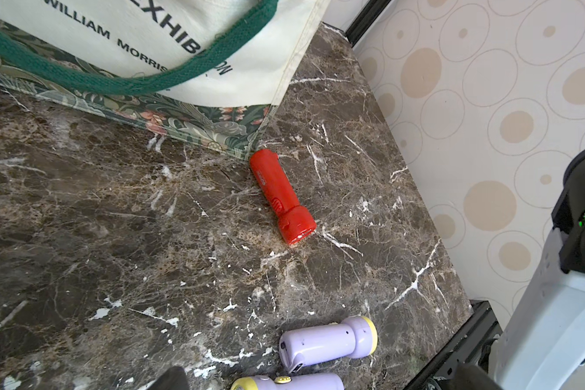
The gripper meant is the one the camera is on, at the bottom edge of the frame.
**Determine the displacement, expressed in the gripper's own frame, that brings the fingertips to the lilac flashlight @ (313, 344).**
Shift 0.007 m left, 0.170 m down and 0.161 m forward.

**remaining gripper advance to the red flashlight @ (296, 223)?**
That'd be 0.259 m.

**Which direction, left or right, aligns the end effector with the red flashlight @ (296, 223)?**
It's left for the red flashlight @ (296, 223).

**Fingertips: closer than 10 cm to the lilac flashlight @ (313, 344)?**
No

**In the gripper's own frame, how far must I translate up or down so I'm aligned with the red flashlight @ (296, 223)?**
The TCP, moving up or down in the gripper's frame to center on the red flashlight @ (296, 223), needs to go 0.083 m down.

